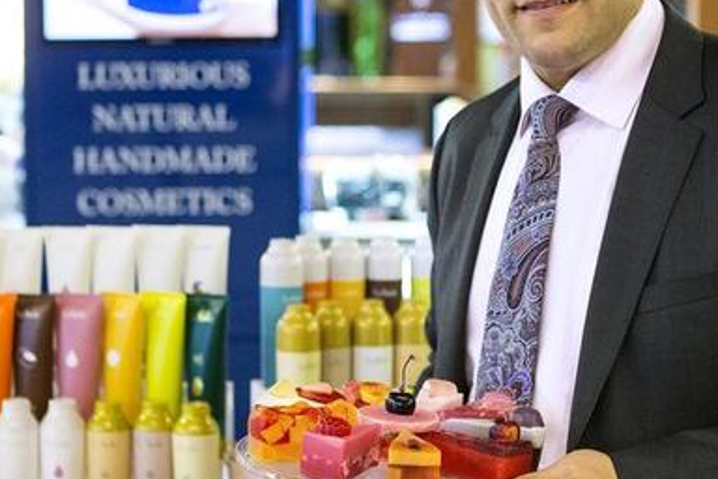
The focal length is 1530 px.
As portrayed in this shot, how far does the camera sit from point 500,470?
1467mm

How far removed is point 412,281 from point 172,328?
1.55 ft

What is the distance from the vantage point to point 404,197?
6.77 m

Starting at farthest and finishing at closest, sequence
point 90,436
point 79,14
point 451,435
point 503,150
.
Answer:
point 79,14 > point 90,436 > point 503,150 > point 451,435

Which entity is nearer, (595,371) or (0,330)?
(595,371)

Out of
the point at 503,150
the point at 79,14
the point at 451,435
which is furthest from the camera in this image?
the point at 79,14

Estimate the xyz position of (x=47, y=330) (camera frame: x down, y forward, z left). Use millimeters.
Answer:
(145, 2449, 500)

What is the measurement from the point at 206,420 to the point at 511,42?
3.11 feet

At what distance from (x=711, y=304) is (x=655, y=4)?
36 cm

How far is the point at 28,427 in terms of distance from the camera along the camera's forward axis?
236 centimetres

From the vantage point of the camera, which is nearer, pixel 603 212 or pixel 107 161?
pixel 603 212

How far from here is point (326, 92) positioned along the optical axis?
1530 cm

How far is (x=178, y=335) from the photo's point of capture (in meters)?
2.44

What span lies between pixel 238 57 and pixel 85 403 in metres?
2.48

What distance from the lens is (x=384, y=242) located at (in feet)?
8.83

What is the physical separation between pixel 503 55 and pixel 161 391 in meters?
14.3

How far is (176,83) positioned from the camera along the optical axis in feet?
15.8

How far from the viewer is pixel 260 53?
478cm

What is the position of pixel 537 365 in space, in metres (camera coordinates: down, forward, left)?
(0.13, 1.64, -0.19)

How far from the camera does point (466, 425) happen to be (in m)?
1.51

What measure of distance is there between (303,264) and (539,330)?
99cm

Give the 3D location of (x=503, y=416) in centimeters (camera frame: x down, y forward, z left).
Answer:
(17, 153, -14)
